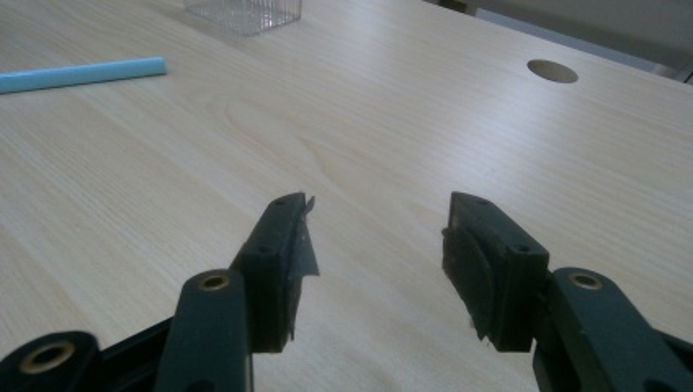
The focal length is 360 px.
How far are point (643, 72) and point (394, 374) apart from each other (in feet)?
1.40

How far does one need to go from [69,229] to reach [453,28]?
0.41m

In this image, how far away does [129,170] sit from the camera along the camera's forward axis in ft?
0.68

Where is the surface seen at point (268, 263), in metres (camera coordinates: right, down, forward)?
(-0.015, 0.013, 0.070)

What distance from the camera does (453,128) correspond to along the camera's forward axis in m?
0.27

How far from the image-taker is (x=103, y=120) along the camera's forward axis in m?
0.24

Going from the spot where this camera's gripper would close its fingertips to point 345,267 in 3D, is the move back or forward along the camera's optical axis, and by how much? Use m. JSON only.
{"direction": "forward", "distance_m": 0.063}

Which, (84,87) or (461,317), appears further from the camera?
(84,87)

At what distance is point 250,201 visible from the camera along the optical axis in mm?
199

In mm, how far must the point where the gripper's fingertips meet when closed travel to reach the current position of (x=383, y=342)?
68

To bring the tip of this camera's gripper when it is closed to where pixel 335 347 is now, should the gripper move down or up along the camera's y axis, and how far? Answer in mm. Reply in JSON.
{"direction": "down", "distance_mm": 57}

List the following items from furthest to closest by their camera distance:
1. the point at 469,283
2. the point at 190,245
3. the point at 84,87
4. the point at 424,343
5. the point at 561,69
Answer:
the point at 561,69 → the point at 84,87 → the point at 190,245 → the point at 424,343 → the point at 469,283

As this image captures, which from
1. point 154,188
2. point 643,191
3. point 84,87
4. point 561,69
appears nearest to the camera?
point 154,188

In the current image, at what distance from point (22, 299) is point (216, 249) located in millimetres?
79

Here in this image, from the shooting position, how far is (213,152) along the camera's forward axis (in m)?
0.22

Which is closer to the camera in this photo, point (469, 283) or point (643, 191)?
point (469, 283)

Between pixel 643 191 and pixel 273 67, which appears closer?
pixel 643 191

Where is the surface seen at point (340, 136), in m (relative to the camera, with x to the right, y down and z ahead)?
(-0.004, -0.041, 0.247)

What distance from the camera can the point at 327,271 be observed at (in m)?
0.17

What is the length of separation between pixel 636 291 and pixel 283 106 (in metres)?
0.24

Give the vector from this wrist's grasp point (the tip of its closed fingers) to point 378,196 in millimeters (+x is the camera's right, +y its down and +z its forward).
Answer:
(10, -6, 98)

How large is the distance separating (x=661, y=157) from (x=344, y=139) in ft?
0.79

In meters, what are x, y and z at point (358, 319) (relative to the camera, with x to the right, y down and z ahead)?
(0.006, 0.055, 0.157)

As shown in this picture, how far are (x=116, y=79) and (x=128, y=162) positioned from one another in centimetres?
10.2

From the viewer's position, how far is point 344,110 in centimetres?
27.0

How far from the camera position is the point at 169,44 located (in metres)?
0.32

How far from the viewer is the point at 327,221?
19.4 centimetres
